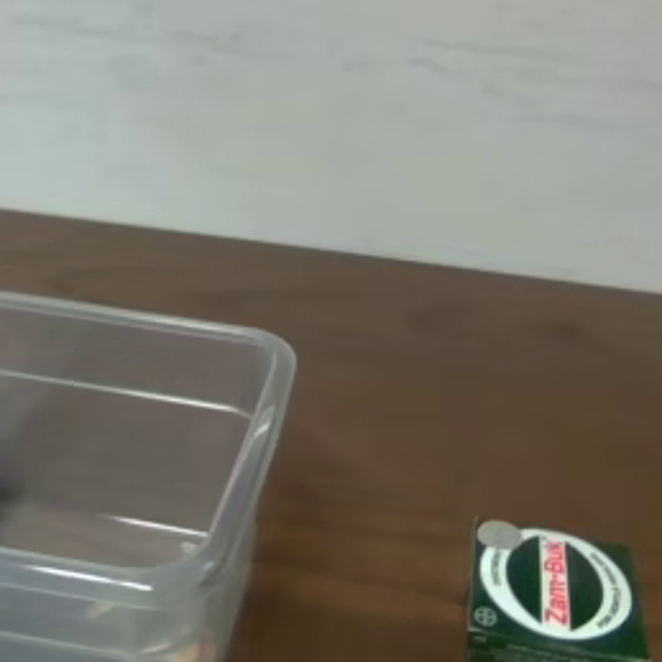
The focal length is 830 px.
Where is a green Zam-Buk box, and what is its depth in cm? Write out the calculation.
Position in the image: (555, 612)
Endpoints: (472, 598), (643, 628)
Size in the image = √((643 - 472)² + (628 - 598)²) = 174 px
Real size ≈ 6.0 cm
Depth = focal length × real size / size in the image = 830 × 6.0 / 174 = 28.6 cm
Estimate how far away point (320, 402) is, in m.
0.448
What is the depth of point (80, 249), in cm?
58.6
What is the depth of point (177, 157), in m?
0.597
